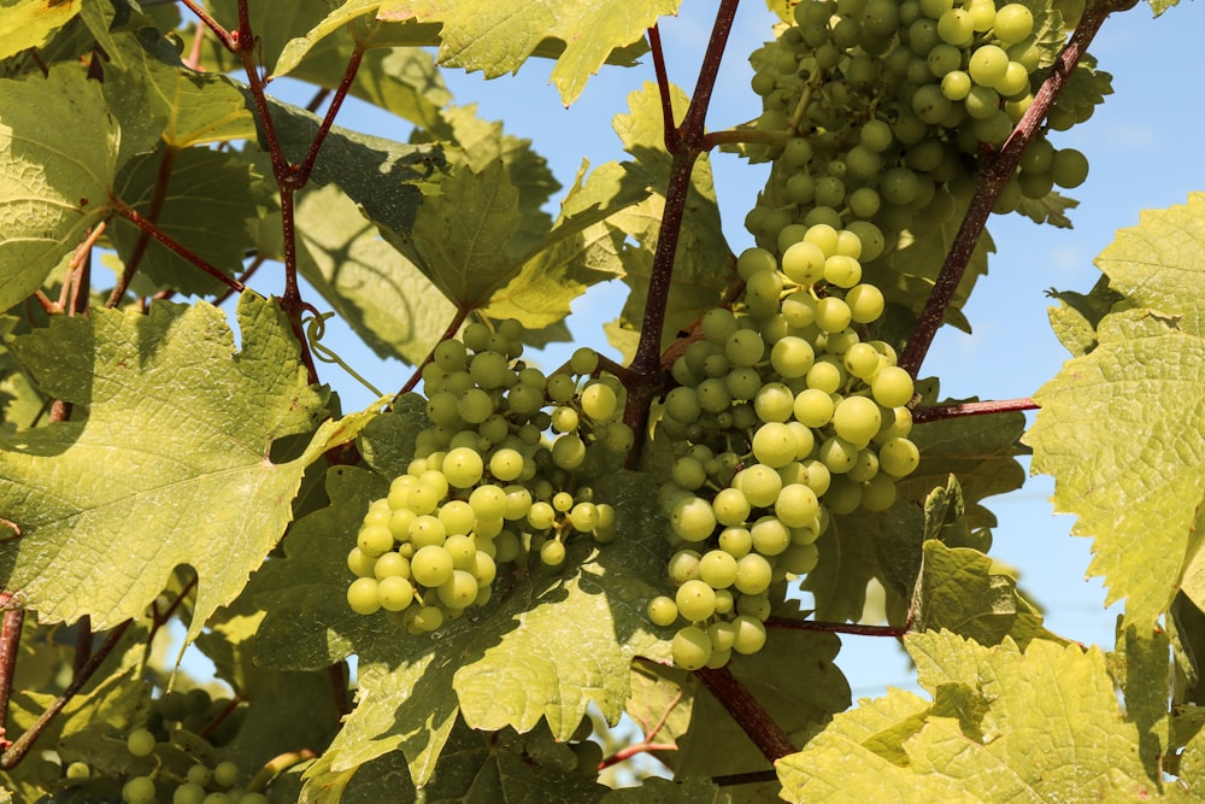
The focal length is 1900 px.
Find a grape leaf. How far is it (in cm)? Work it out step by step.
Location: (486, 647)
Edges: (262, 647), (641, 615)
Size in the image = √((641 - 262)² + (647 - 615)²) = 380 px
Real size ≈ 11.6 cm
Distance from the camera = focal length · real size / size in the image = 1900 · 11.6 / 380 = 58.0 cm
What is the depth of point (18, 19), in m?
0.654
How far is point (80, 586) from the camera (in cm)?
60.8
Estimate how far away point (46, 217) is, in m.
0.651
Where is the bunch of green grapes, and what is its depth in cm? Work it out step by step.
Location: (775, 436)
Edges: (695, 668), (844, 230)
Size in the image = √((844 - 695)² + (668 - 230)²) = 463 px
Real size ≈ 14.4 cm
Distance from the camera = focal length · real size / size in the image = 1900 · 14.4 / 463 = 59.1 cm
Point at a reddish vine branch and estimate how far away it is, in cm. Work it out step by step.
Location: (971, 409)
Edges: (912, 416), (1036, 403)
Size in the image = √((1036 - 912)² + (416 - 403)²) = 125 px
Real size ≈ 4.2 cm
Distance from the camera = focal length · real size / size in the image = 1900 · 4.2 / 125 = 63.8 cm
